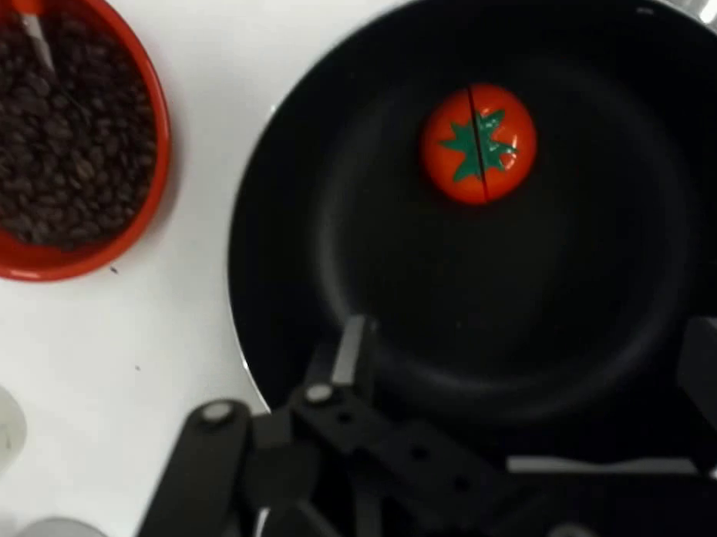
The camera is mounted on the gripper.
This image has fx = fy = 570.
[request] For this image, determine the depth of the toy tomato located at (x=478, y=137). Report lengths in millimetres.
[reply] 291 mm
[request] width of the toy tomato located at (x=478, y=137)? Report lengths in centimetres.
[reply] 6 cm
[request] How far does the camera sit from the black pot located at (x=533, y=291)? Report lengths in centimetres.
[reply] 34 cm
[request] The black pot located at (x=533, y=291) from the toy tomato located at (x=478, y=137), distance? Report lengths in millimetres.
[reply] 101 mm
